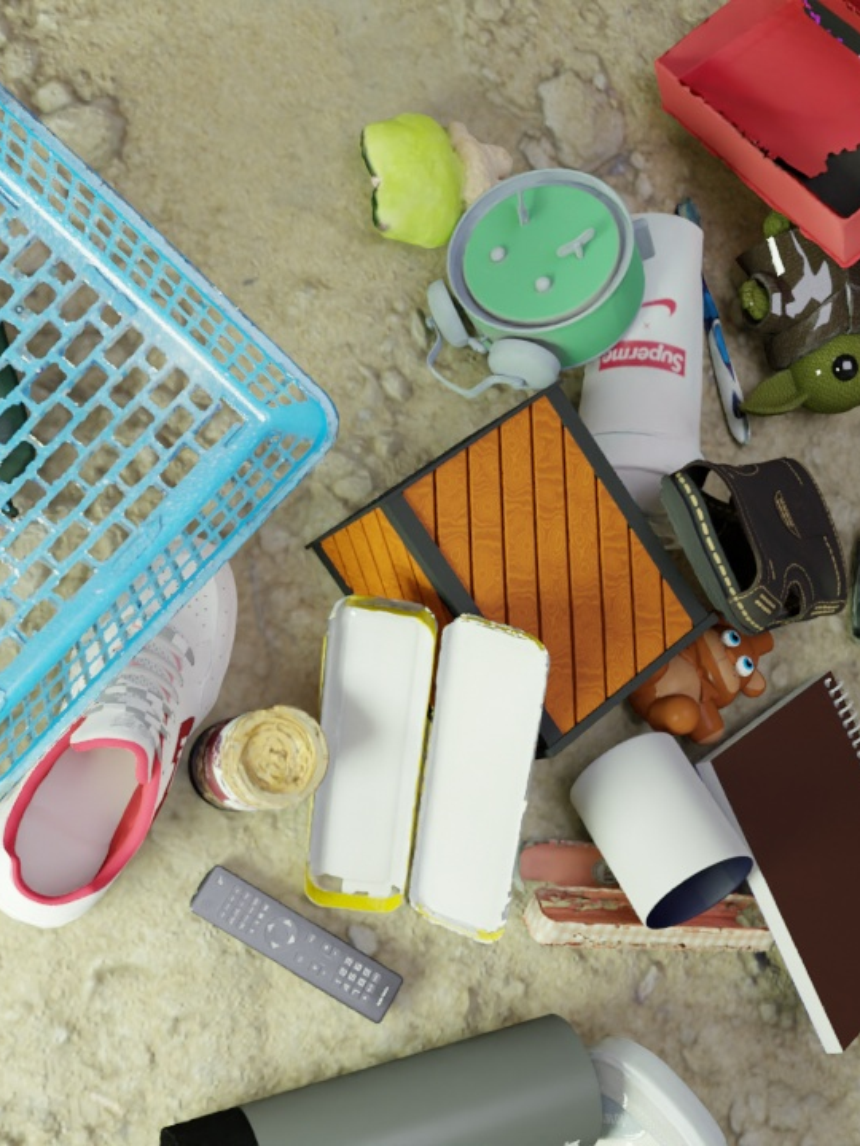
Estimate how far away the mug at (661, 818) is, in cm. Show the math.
Endpoints: (615, 745), (711, 909)
Actual size ≈ 12.2 cm
Apparent size = √((711 − 615)² + (909 − 745)²) = 190 px
Focal length ≈ 1460 px
Depth = focal length × actual size ÷ apparent size = 1460 × 12.2 ÷ 190 = 93.7 cm
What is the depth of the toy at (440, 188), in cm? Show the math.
Endpoints: (362, 160), (512, 160)
Actual size ≈ 10.0 cm
Apparent size = 512 − 362 = 150 px
Depth = focal length × actual size ÷ apparent size = 1460 × 10.0 ÷ 150 = 97.3 cm
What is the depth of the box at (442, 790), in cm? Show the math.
Endpoints: (429, 608), (376, 911)
Actual size ≈ 17.5 cm
Apparent size = √((429 − 376)² + (911 − 608)²) = 308 px
Depth = focal length × actual size ÷ apparent size = 1460 × 17.5 ÷ 308 = 83.0 cm
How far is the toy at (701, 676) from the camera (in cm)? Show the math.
Endpoints: (658, 731), (769, 634)
Actual size ≈ 10.0 cm
Apparent size = √((769 − 658)² + (731 − 634)²) = 147 px
Depth = focal length × actual size ÷ apparent size = 1460 × 10.0 ÷ 147 = 99.3 cm
